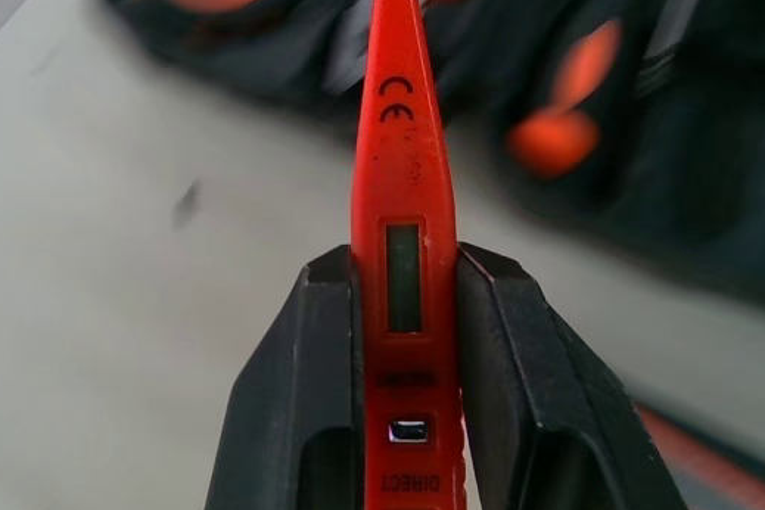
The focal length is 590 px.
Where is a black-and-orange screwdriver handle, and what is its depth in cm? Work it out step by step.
Location: (404, 246)
Endpoints: (353, 257), (456, 254)
Span in pixels = sqrt((456 - 353)**2 + (257 - 254)**2) = 103 px
True span ~ 1.6 cm
Depth = focal length * true span / span in pixels = 590 * 1.6 / 103 = 9.2 cm
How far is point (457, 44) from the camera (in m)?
0.186
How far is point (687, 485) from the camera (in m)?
0.141
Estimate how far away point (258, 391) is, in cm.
6.4
